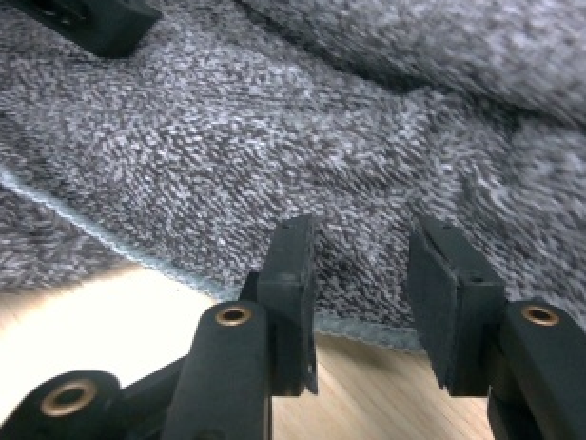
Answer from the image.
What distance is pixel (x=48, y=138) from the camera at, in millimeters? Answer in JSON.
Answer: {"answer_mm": 123}
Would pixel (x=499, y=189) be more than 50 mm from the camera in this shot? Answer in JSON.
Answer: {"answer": true}
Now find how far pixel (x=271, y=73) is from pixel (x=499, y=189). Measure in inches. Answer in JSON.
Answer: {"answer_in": 3.0}
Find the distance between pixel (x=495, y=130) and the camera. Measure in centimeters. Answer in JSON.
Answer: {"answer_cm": 10.5}
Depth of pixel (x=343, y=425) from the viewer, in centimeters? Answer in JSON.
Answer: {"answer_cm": 10.4}
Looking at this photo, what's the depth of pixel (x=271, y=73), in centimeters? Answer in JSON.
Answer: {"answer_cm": 13.1}
